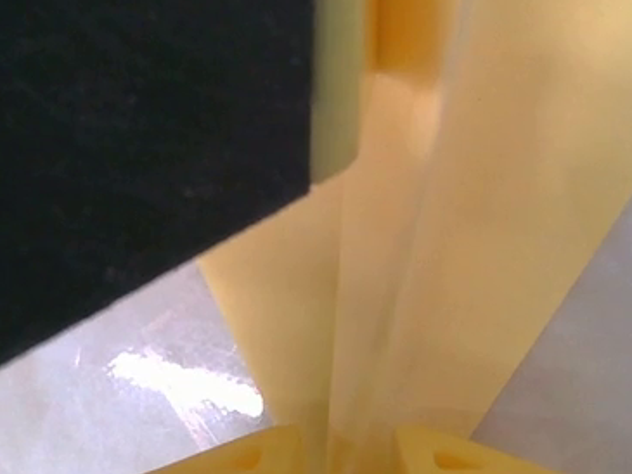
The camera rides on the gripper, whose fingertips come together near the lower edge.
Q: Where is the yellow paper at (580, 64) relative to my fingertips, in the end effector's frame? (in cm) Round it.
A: 3 cm right, 5 cm up and 2 cm forward
